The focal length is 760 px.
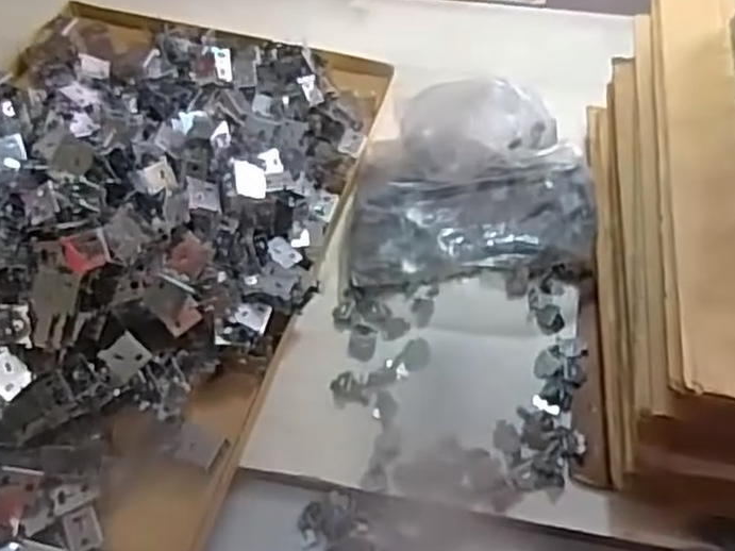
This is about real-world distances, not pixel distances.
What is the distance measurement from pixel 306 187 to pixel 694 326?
0.358 m

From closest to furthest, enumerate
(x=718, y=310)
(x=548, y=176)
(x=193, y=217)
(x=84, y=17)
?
(x=718, y=310) → (x=193, y=217) → (x=548, y=176) → (x=84, y=17)

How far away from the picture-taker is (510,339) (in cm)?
67.6

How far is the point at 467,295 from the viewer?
70.1 cm

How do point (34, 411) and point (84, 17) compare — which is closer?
point (34, 411)

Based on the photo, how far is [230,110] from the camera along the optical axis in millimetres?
701

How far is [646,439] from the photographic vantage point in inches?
19.82

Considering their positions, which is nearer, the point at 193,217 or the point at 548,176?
the point at 193,217

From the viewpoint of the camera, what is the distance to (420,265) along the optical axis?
28.04 inches

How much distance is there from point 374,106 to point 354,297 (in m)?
0.238

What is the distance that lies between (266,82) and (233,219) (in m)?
0.215

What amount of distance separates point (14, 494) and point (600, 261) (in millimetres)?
511

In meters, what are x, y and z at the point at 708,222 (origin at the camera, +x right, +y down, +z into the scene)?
(0.222, -0.035, 0.513)

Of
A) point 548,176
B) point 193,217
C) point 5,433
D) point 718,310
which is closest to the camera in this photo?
point 718,310

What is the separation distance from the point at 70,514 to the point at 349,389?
0.237 meters

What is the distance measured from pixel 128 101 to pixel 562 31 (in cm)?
49.9

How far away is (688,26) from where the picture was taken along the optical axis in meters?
0.640

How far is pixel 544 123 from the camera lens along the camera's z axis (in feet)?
2.138

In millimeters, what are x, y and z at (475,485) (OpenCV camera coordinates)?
(81, 159, 588)

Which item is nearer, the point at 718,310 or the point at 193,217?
the point at 718,310

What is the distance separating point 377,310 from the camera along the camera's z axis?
2.271ft

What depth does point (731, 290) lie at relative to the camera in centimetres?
48.4

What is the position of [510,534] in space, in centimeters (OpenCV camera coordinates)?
(11.4, 21.1, 63.4)
